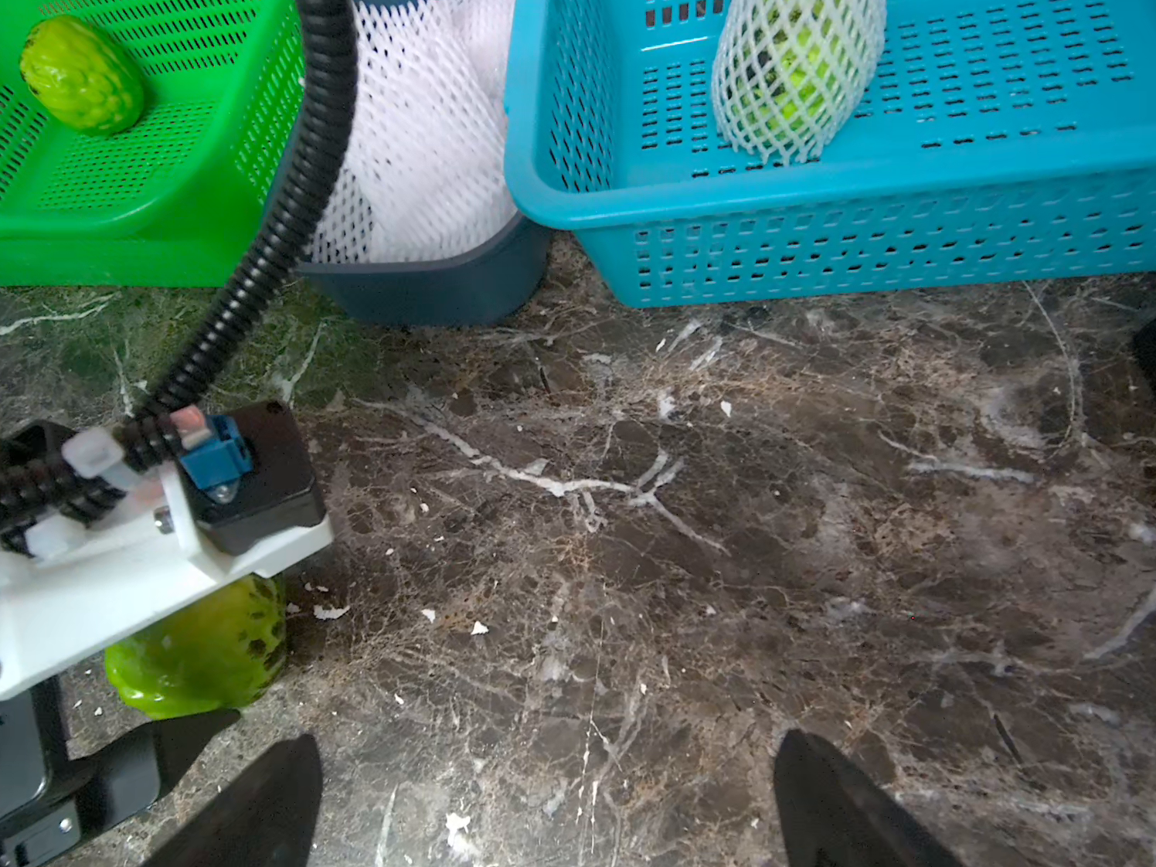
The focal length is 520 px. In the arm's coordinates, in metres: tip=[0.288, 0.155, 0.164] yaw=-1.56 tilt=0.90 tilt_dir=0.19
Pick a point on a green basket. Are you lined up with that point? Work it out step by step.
Green basket: pixel (192, 170)
Where the gripper would land, going straight down: (615, 739)
Gap right in the image ≈ -0.194 m
Gap up in the image ≈ 0.248 m
Image right, in the arm's axes = (cos(yaw), sin(yaw)) = (cos(-1.56), sin(-1.56)) = (0.011, -1.000)
Image up, in the arm's axes = (-sin(yaw), cos(yaw)) = (1.000, 0.011)
Move = gap right × image right + gap up × image up = -0.194 × (0.011, -1.000) + 0.248 × (1.000, 0.011) = (0.246, 0.197) m
Goal = tip + move = (0.288, 0.155) + (0.246, 0.197) = (0.534, 0.352) m
Length of the move = √(0.246² + 0.197²) = 0.315 m
Lined up (within 0.02 m)? 0.315 ≥ 0.02, so no
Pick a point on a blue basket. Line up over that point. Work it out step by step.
Blue basket: pixel (1001, 121)
Where the gripper would land, going straight down: (615, 739)
Gap right in the image ≈ 0.228 m
Gap up in the image ≈ 0.287 m
Image right, in the arm's axes = (cos(yaw), sin(yaw)) = (cos(-1.56), sin(-1.56)) = (0.011, -1.000)
Image up, in the arm's axes = (-sin(yaw), cos(yaw)) = (1.000, 0.011)
Move = gap right × image right + gap up × image up = 0.228 × (0.011, -1.000) + 0.287 × (1.000, 0.011) = (0.290, -0.225) m
Goal = tip + move = (0.288, 0.155) + (0.290, -0.225) = (0.578, -0.070) m
Length of the move = √(0.290² + (-0.225)²) = 0.367 m
Lined up to begin with (within 0.02 m)? 0.367 ≥ 0.02, so no
